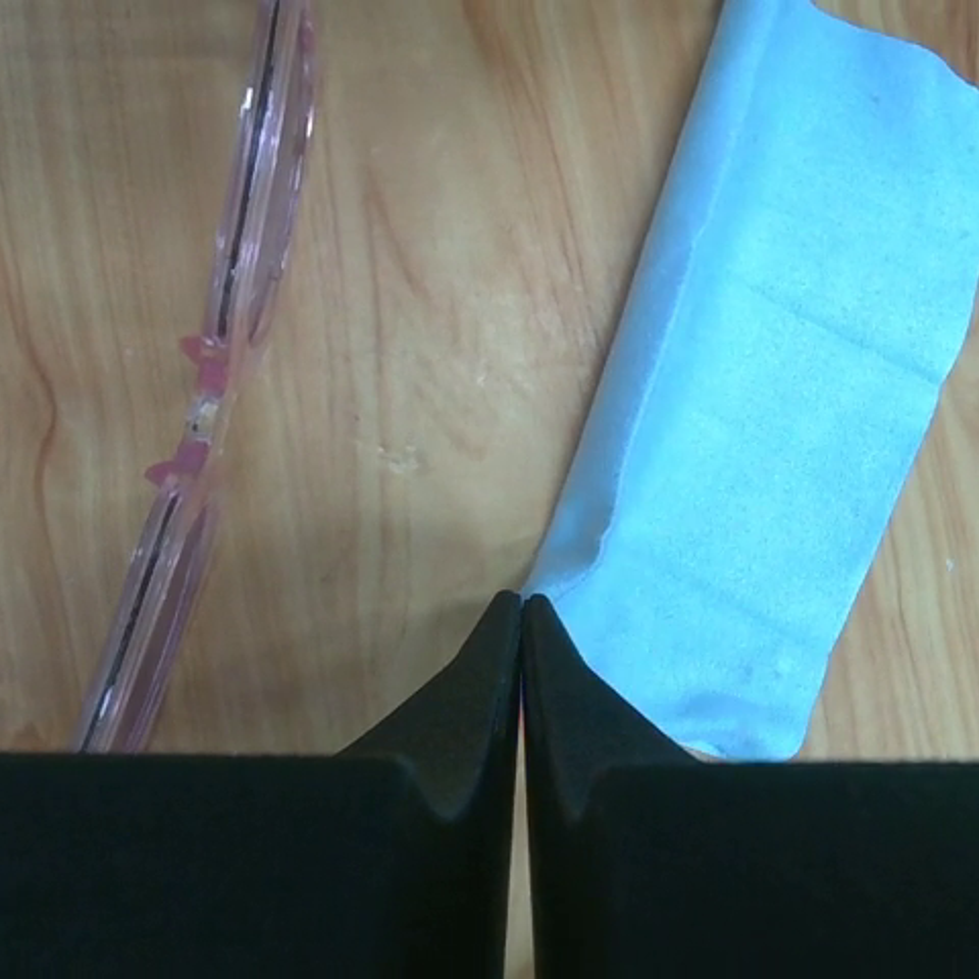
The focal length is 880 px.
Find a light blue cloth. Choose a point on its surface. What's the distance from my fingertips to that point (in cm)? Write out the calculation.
Where the fingertips would meet: pixel (517, 608), depth ≈ 14.9 cm
Light blue cloth: pixel (790, 335), depth ≈ 16.5 cm
Ahead = object depth − fingertip depth = 16.5 − 14.9 = 1.6 cm
Right of the fingertips ≈ 5.1 cm
Down from the fingertips ≈ -4.9 cm
Distance = √(ahead² + right² + down²) = √(1.6² + 5.1² + (-4.9)²) = 7.3 cm
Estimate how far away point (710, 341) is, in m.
0.163
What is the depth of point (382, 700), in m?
0.161
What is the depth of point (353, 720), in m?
0.161
